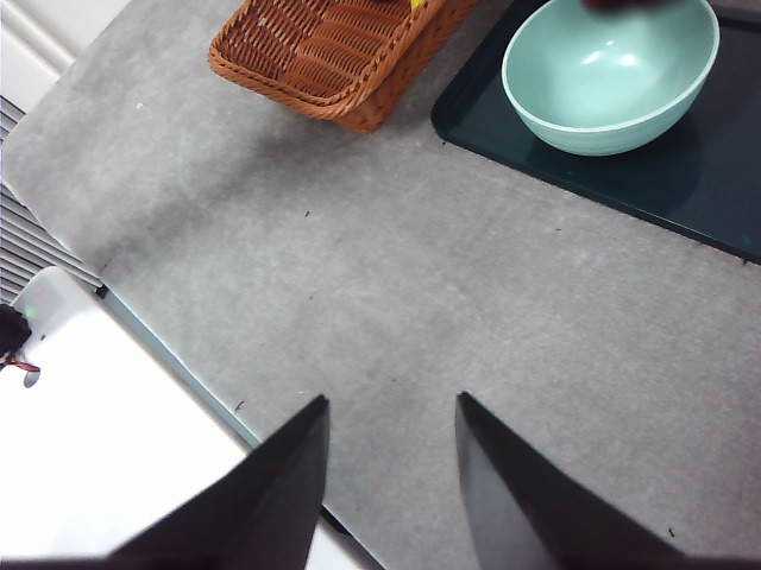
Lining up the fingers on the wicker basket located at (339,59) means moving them 4.6 cm left and 8.5 cm up.
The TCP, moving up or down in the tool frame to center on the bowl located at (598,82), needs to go 6.7 cm up.
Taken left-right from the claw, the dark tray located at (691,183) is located 18.0 cm right.
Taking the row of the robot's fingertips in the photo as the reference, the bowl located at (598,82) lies above it.
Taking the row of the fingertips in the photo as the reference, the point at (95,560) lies below it.
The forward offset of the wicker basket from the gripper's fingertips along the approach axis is 42.2 cm.
